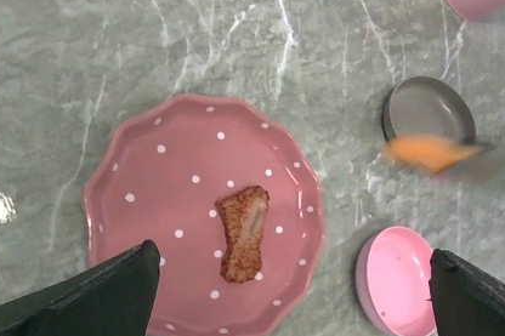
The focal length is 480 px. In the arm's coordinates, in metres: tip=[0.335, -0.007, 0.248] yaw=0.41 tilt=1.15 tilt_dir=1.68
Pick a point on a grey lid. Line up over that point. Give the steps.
Grey lid: pixel (423, 107)
Spot straight below the gripper: (121, 272)
Gap right in the picture ~ 0.308 m
Gap up in the picture ~ 0.195 m
Picture right, in the arm's axes = (cos(yaw), sin(yaw)) = (cos(0.41), sin(0.41)) = (0.917, 0.399)
Picture up, in the arm's axes = (-sin(yaw), cos(yaw)) = (-0.399, 0.917)
Move = gap right * picture right + gap up * picture up = 0.308 * (0.917, 0.399) + 0.195 * (-0.399, 0.917) = (0.205, 0.302) m
Goal = tip + move = (0.335, -0.007) + (0.205, 0.302) = (0.540, 0.295) m
Distance to move = sqrt(0.205**2 + 0.302**2) = 0.365 m
Lined up to begin with (within 0.02 m)? 0.365 >= 0.02, so no
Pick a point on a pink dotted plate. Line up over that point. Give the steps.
Pink dotted plate: pixel (196, 149)
Spot straight below the gripper: (121, 272)
Gap right in the picture ~ 0.047 m
Gap up in the picture ~ 0.097 m
Picture right, in the arm's axes = (cos(yaw), sin(yaw)) = (cos(0.41), sin(0.41)) = (0.917, 0.399)
Picture up, in the arm's axes = (-sin(yaw), cos(yaw)) = (-0.399, 0.917)
Move = gap right * picture right + gap up * picture up = 0.047 * (0.917, 0.399) + 0.097 * (-0.399, 0.917) = (0.004, 0.108) m
Goal = tip + move = (0.335, -0.007) + (0.004, 0.108) = (0.339, 0.101) m
Distance to move = sqrt(0.004**2 + 0.108**2) = 0.108 m
Lined up to begin with (within 0.02 m)? 0.108 >= 0.02, so no
